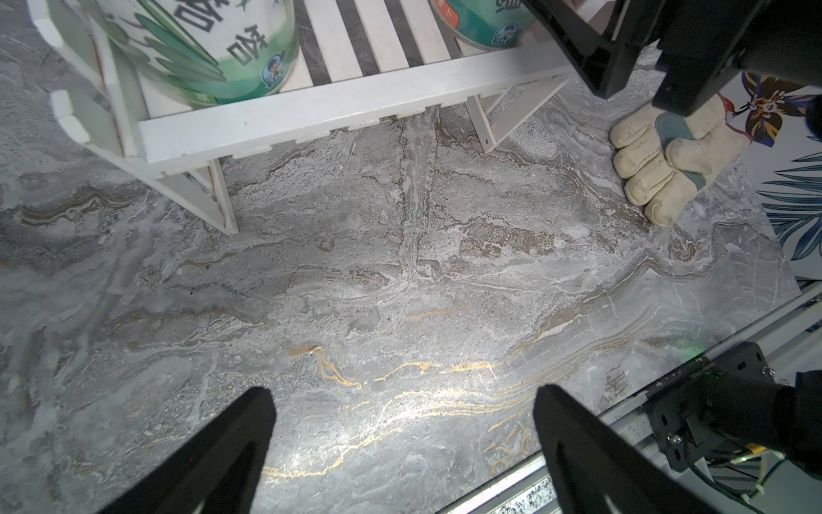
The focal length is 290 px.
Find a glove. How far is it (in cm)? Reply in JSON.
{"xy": [674, 154], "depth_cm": 38.9}
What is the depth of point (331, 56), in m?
0.173
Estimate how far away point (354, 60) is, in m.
0.174
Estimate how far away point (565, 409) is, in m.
0.081
